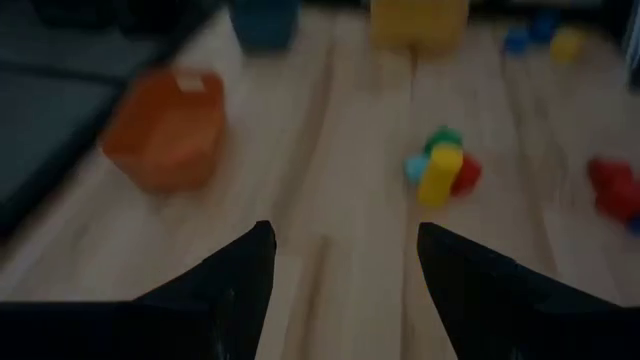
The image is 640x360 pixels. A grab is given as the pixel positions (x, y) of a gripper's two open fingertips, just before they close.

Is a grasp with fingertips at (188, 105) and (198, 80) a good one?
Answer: Yes

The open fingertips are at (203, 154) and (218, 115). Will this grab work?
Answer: No

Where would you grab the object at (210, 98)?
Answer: [[183, 133], [239, 134]]

